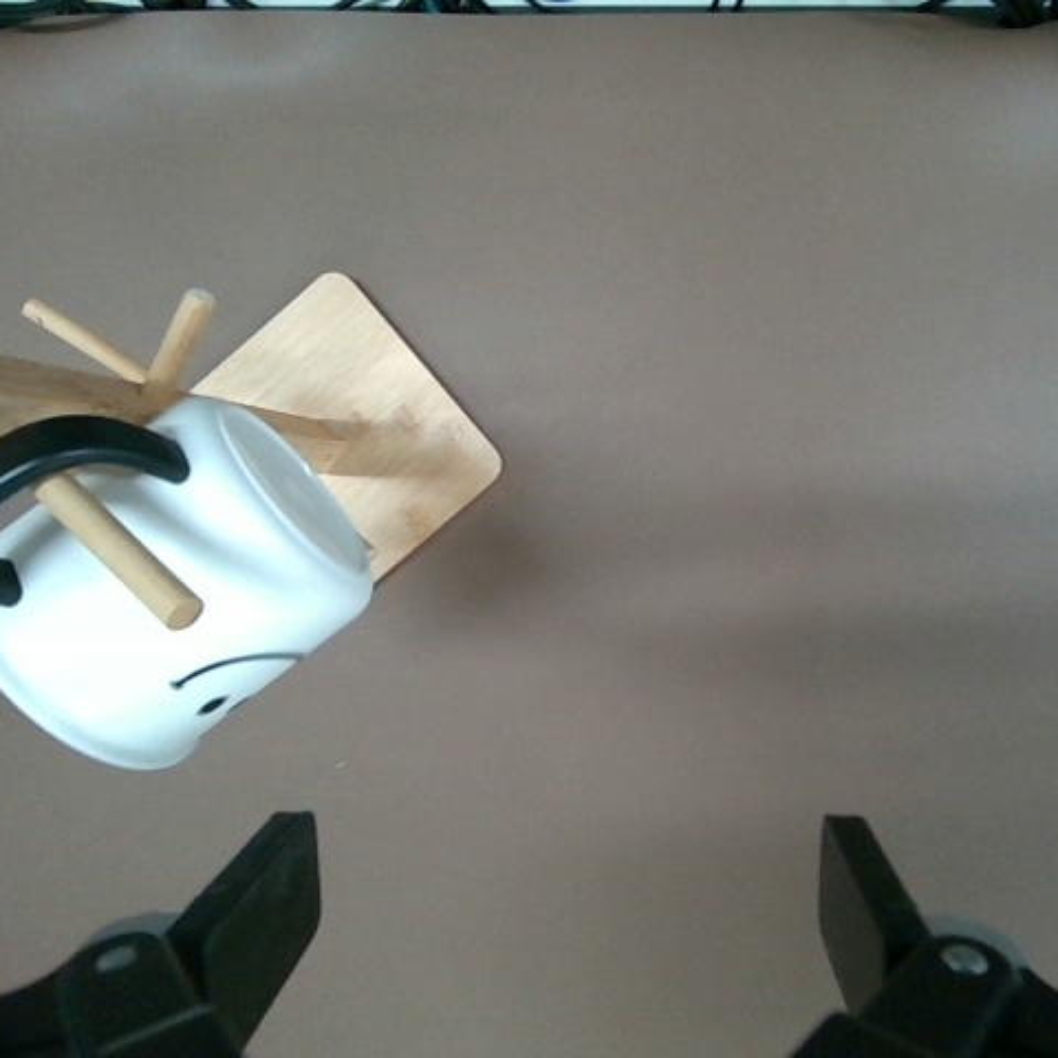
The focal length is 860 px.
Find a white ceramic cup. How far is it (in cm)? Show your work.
Pixel: (208, 486)
Edges: (29, 426), (251, 695)
Size in pixels = sqrt((251 - 29)**2 + (695 - 426)**2) = 349 px
True size ~ 9.3 cm
Distance = focal length * true size / size in pixels = 860 * 9.3 / 349 = 22.9 cm
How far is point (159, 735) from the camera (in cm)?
24.1
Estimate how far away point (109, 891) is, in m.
0.54
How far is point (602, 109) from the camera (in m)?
0.52
